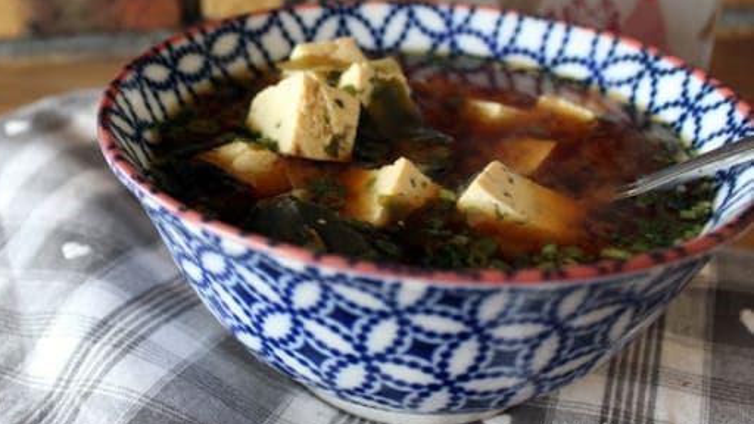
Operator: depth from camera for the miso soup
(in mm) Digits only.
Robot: 370
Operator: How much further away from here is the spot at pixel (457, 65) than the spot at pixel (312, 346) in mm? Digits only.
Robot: 104
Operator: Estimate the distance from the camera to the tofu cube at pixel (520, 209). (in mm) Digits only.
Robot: 337
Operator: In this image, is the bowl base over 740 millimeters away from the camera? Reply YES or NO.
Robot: NO.
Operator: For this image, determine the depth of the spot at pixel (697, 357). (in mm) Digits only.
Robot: 371
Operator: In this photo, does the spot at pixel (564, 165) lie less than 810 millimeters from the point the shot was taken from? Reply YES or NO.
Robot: YES.
